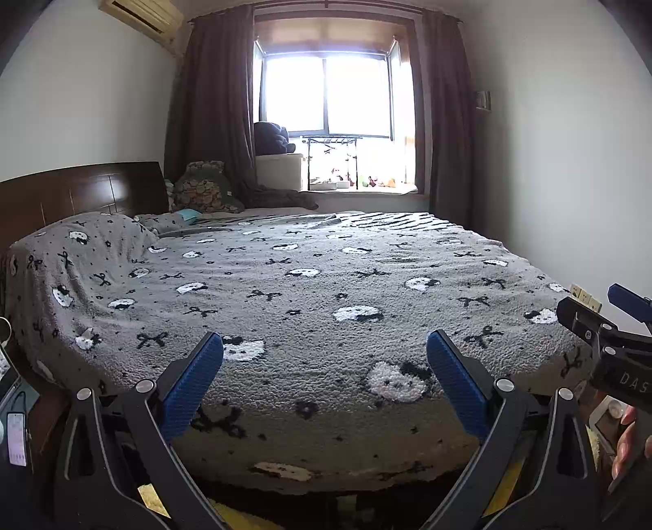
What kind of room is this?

A bedroom

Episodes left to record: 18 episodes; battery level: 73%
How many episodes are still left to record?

18 episodes

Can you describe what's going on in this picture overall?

A large bed with a grey blanket printed with animal faces and bows fills most of a bedroom, with a bright window and dark curtains behind it. Black gripper jaws with blue pads reach in from the bottom of the view, and part of a hand and another gripper show at the right edge.

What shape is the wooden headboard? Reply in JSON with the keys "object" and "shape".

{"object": "wooden headboard", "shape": "roughly rectangular"}

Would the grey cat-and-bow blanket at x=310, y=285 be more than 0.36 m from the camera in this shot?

yes

